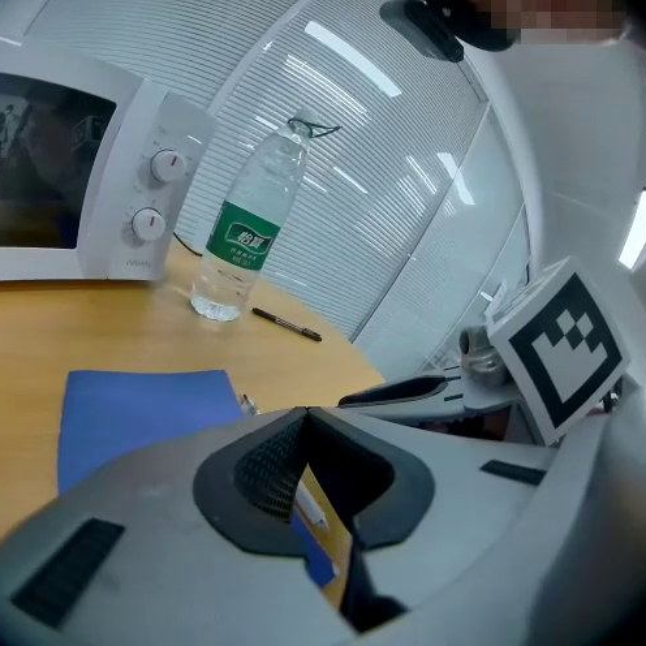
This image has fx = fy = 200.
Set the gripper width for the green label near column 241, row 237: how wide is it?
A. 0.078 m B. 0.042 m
A.
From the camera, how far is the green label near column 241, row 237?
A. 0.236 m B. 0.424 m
A.
